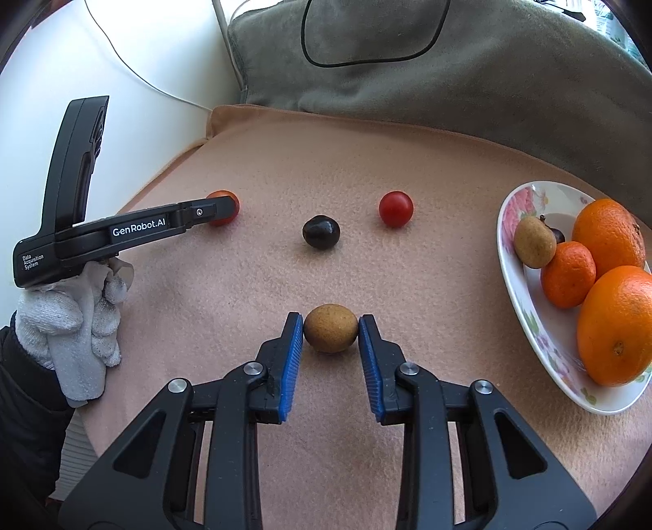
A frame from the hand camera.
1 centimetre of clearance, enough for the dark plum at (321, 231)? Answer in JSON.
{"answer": false}
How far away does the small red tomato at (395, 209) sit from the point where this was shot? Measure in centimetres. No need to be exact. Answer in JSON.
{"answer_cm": 17}
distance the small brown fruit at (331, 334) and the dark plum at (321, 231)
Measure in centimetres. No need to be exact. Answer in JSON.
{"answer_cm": 8}
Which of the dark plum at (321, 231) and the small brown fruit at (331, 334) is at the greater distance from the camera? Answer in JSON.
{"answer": "dark plum"}
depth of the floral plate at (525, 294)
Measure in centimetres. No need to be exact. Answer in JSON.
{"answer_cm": 11}
